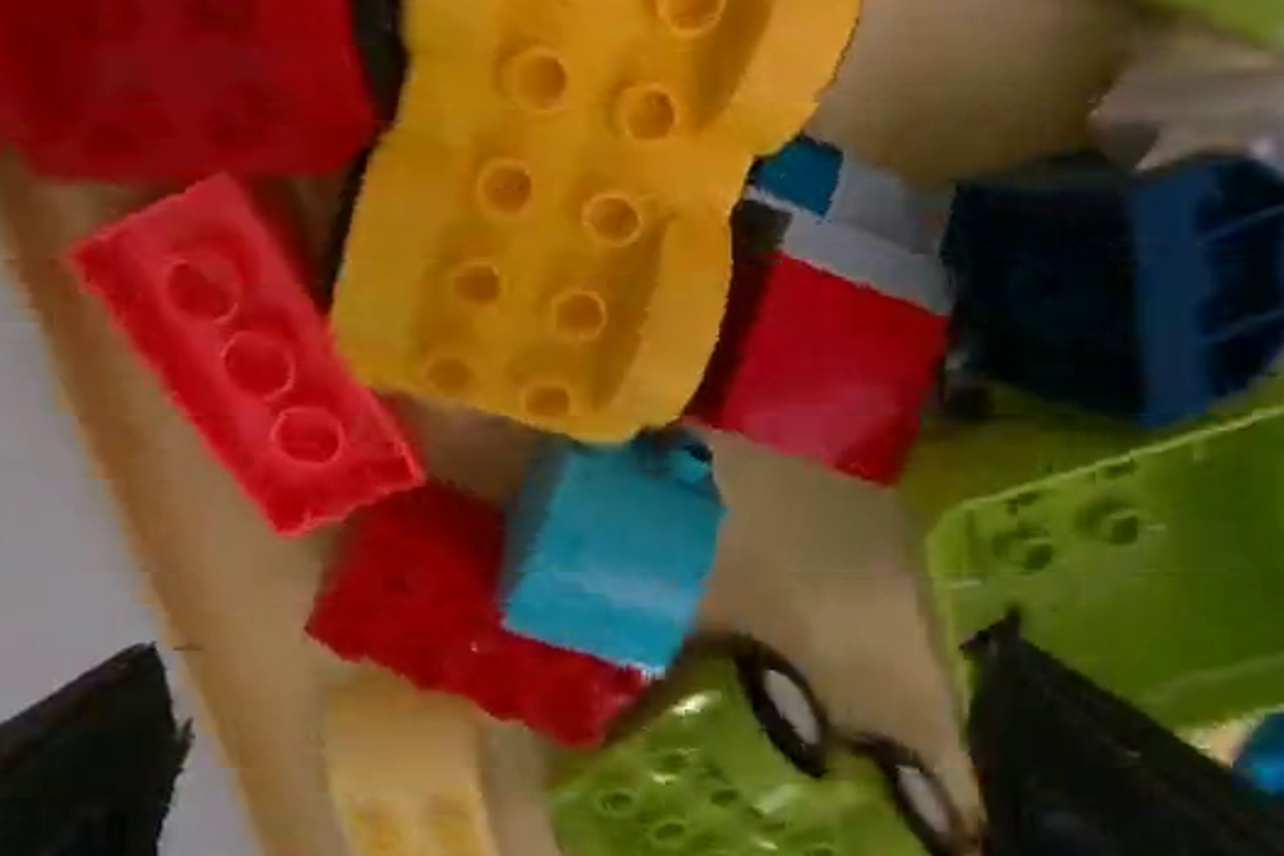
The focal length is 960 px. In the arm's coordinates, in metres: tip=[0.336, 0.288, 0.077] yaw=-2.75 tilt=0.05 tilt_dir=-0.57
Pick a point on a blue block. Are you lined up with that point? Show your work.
Blue block: at (615, 527)
Going straight down, the gripper lands at: (582, 398)
Gap right in the picture ≈ 0.006 m
Gap up in the picture ≈ -0.028 m
Picture right, in the arm's axes = (cos(yaw), sin(yaw)) = (cos(-2.75), sin(-2.75)) = (-0.924, -0.382)
Picture up, in the arm's axes = (-sin(yaw), cos(yaw)) = (0.382, -0.924)
Move = gap right · picture right + gap up · picture up = 0.006 · (-0.924, -0.382) + (-0.028) · (0.382, -0.924) = (-0.016, 0.024) m
New position = tip + move = (0.336, 0.288) + (-0.016, 0.024) = (0.320, 0.312) m
Distance to move = √((-0.016)² + 0.024²) = 0.029 m
Lined up (within 0.02 m)? 0.029 ≥ 0.02, so no
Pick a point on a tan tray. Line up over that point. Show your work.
Tan tray: at (979, 57)
Going straight down, the gripper lands at: (582, 398)
Gap right in the picture ≈ 0.066 m
Gap up in the picture ≈ 0.048 m
Picture right, in the arm's axes = (cos(yaw), sin(yaw)) = (cos(-2.75), sin(-2.75)) = (-0.924, -0.382)
Picture up, in the arm's axes = (-sin(yaw), cos(yaw)) = (0.382, -0.924)
Move = gap right · picture right + gap up · picture up = 0.066 · (-0.924, -0.382) + 0.048 · (0.382, -0.924) = (-0.043, -0.070) m
New position = tip + move = (0.336, 0.288) + (-0.043, -0.070) = (0.293, 0.218) m
Distance to move = √((-0.043)² + (-0.070)²) = 0.082 m
Lined up before moving (within 0.02 m)? 0.082 ≥ 0.02, so no
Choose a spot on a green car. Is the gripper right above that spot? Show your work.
Green car: at (730, 803)
Going straight down, the gripper lands at: (582, 398)
Gap right in the picture ≈ 0.032 m
Gap up in the picture ≈ -0.109 m
Picture right, in the arm's axes = (cos(yaw), sin(yaw)) = (cos(-2.75), sin(-2.75)) = (-0.924, -0.382)
Picture up, in the arm's axes = (-sin(yaw), cos(yaw)) = (0.382, -0.924)
Move = gap right · picture right + gap up · picture up = 0.032 · (-0.924, -0.382) + (-0.109) · (0.382, -0.924) = (-0.071, 0.088) m
New position = tip + move = (0.336, 0.288) + (-0.071, 0.088) = (0.265, 0.376) m
Distance to move = √((-0.071)² + 0.088²) = 0.113 m
Lined up (within 0.02 m)? 0.113 ≥ 0.02, so no
